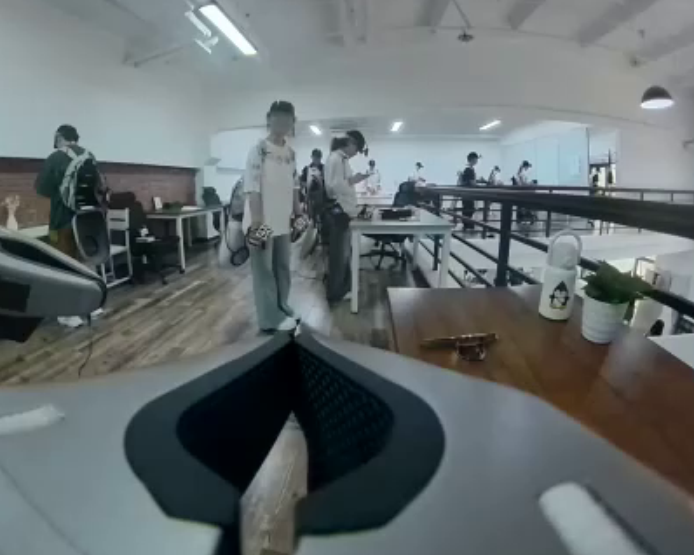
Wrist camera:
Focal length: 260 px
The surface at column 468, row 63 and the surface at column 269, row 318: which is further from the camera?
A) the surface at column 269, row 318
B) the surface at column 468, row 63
B
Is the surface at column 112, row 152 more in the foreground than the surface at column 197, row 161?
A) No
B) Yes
B
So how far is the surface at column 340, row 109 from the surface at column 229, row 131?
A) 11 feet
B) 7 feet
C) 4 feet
B
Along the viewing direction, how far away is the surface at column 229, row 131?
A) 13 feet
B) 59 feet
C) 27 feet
A
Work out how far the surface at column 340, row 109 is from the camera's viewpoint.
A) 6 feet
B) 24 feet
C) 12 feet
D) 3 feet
C
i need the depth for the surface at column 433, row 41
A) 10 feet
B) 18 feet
A
